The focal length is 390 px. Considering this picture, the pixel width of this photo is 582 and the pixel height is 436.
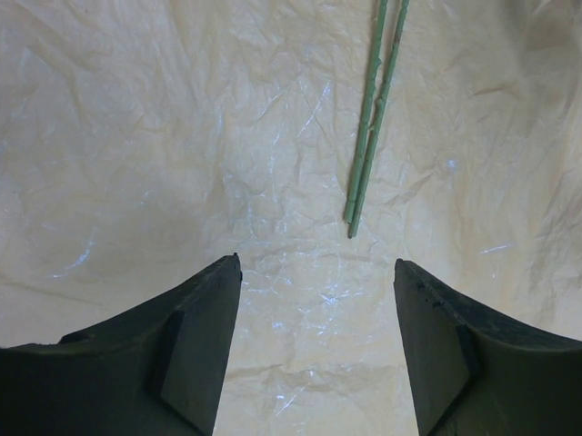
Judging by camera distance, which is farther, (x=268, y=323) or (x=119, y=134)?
(x=268, y=323)

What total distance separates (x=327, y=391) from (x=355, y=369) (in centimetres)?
2.5

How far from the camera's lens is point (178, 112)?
0.721 ft

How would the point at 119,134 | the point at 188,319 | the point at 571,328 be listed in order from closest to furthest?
the point at 188,319 < the point at 119,134 < the point at 571,328

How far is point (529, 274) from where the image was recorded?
1.032ft

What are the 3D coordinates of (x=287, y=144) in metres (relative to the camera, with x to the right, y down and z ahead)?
(-0.001, -0.045, 0.241)

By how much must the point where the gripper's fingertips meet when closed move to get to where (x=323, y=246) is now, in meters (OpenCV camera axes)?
(0.013, 0.000, 0.110)

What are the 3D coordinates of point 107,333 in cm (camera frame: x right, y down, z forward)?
(-3.6, 2.3, 8.0)

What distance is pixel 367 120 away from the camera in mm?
256

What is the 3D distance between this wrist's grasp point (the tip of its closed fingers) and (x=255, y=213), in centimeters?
9.8

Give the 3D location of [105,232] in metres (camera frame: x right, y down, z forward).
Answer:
(-0.096, 0.007, 0.211)

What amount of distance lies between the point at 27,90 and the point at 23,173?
0.117 ft

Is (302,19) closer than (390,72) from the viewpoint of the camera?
Yes

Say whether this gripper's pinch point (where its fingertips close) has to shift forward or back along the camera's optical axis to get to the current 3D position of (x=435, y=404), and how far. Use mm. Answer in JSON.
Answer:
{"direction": "back", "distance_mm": 55}

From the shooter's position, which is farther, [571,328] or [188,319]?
[571,328]

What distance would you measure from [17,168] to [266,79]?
13.1 cm

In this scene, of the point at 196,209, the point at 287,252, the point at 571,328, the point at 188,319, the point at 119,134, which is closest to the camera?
the point at 188,319

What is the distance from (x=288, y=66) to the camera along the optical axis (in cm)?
23.5

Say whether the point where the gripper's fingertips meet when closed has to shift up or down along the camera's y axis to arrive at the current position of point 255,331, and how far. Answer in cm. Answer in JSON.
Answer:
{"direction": "down", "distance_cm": 5.3}

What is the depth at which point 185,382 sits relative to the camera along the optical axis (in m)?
0.093

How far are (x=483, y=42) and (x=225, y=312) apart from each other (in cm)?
28.2

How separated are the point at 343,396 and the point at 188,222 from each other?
161 millimetres

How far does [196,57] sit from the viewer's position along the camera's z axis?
0.219 metres

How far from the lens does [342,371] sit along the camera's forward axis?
27.3 cm

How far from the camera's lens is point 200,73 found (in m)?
0.220

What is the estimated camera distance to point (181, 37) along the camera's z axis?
0.216 m

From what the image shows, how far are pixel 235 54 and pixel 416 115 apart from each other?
0.425 feet
